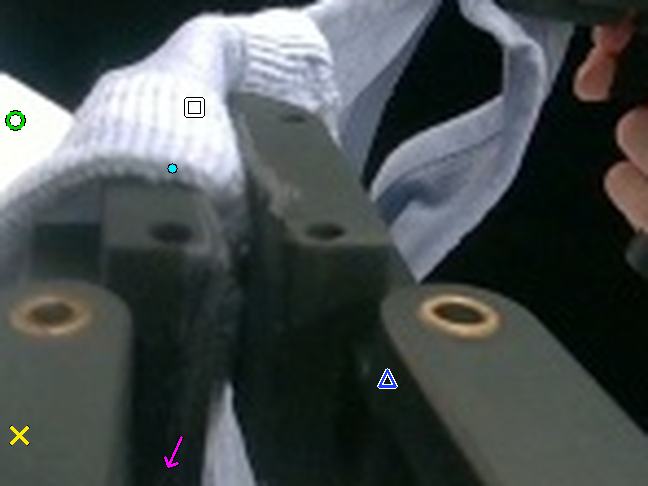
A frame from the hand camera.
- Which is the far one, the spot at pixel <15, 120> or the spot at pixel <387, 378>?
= spot at pixel <15, 120>
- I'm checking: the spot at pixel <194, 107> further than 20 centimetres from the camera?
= No
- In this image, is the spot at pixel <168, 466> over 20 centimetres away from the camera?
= No
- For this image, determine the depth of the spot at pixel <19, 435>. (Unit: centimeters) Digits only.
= 6.0
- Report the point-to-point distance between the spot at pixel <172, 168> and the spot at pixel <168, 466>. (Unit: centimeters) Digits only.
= 3.0
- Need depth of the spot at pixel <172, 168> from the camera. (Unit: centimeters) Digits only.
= 9.7
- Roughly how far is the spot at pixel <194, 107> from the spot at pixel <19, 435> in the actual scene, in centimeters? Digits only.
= 5.6
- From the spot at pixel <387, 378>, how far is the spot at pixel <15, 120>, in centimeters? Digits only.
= 59.8
